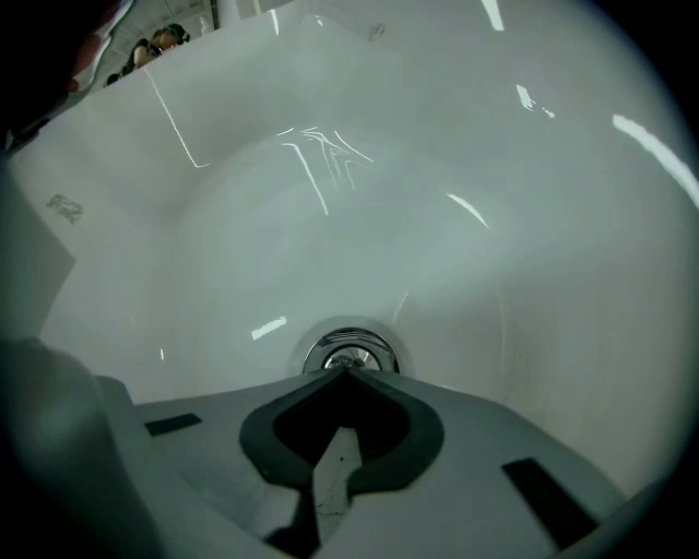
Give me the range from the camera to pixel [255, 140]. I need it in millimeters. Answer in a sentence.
In this image, the depth of pixel [255, 140] is roughly 305 millimeters.
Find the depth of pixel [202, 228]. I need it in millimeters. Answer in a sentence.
Looking through the camera, pixel [202, 228] is about 271 millimeters away.
